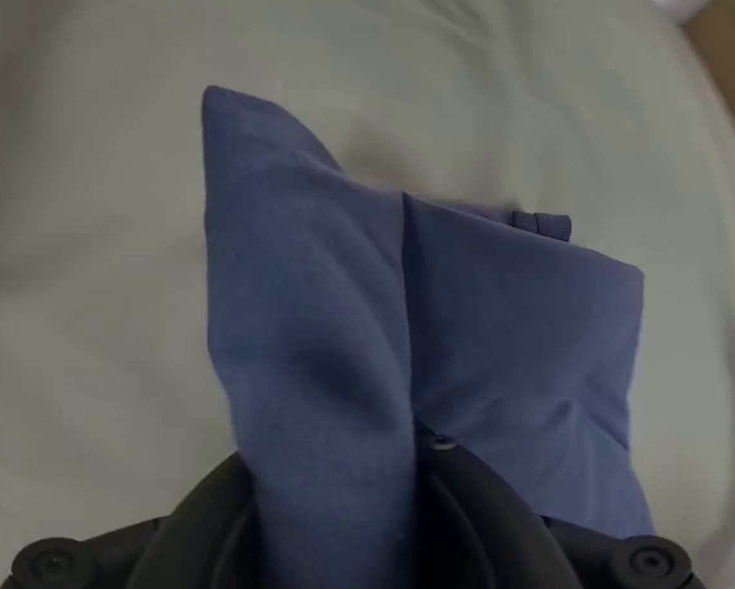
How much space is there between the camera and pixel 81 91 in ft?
0.420

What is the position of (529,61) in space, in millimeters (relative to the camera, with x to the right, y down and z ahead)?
(121, -168, 214)

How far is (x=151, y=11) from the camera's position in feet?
0.472

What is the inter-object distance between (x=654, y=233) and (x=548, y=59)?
0.156 m

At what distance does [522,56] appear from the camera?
0.695ft

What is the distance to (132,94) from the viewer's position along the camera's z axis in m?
0.137

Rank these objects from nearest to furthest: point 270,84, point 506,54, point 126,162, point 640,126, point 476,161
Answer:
1. point 126,162
2. point 270,84
3. point 476,161
4. point 506,54
5. point 640,126

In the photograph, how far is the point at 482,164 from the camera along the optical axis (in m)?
0.178

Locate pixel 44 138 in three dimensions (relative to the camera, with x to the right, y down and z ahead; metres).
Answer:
(-0.159, -0.075, 0.120)

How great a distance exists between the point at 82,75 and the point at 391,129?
0.559ft

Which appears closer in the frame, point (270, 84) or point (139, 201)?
point (139, 201)

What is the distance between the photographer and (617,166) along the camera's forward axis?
0.712 feet

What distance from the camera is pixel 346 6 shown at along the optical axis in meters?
0.178

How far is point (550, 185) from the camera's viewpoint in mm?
190

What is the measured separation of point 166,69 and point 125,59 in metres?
0.028

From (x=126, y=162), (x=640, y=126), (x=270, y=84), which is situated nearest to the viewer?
(x=126, y=162)

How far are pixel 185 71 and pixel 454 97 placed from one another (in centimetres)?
14.7

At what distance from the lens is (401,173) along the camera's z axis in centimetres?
16.4

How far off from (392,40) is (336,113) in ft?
0.237

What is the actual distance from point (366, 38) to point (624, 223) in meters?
0.205

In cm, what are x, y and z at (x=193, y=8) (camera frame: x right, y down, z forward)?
(-10.0, -16.6, 15.1)

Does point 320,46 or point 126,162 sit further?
point 320,46

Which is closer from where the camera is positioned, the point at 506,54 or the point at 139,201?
the point at 139,201
